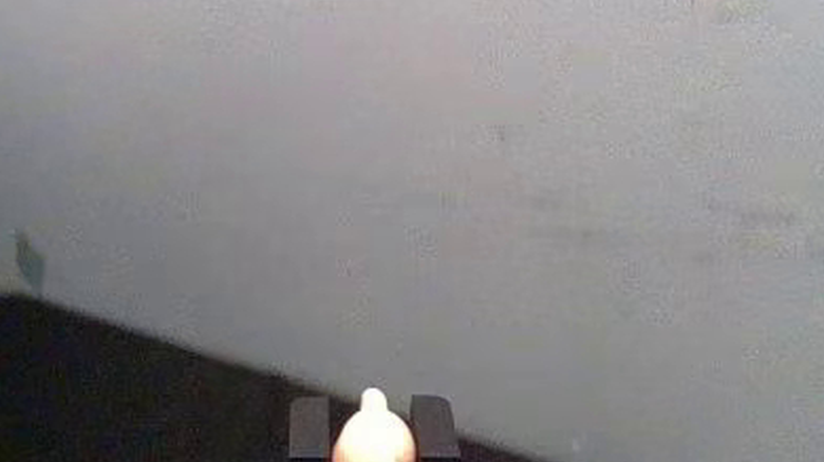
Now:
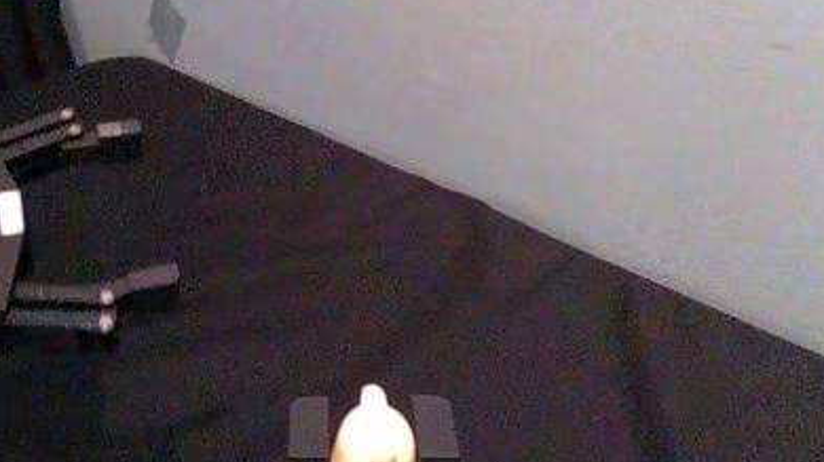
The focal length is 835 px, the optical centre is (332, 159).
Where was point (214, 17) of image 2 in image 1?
[67, 254]
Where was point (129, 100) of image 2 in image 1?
[4, 334]
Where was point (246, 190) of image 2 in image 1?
[99, 398]
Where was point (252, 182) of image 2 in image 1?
[104, 390]
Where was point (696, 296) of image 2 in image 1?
hidden
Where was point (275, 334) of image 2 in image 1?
out of view
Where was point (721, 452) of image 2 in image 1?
out of view
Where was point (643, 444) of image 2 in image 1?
out of view
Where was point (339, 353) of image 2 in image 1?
out of view
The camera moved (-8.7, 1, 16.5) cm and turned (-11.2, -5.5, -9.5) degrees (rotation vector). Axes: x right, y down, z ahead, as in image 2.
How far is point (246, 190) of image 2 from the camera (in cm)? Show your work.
Match in image 1: (99, 398)
Lens distortion: small
With the camera's turn undone = (99, 398) rotated by (11.2, 5.5, 9.5) degrees = (168, 193)
Shift in x = 168 - 246 = -78 px
Pixels from centre = 168 - 332 = -164 px
Depth = (focal length · move right - pixels from centre · move ahead) / shift = (835 · (-8.7) - (-164) · 16.5) / (-78) = (-7264.5 - (-2706)) / (-78) = -4558.5 / (-78) = 58.4 cm
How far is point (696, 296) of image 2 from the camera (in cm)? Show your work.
Match in image 1: hidden, so can't triangulate
Depth by eye ≈ 43.5 cm
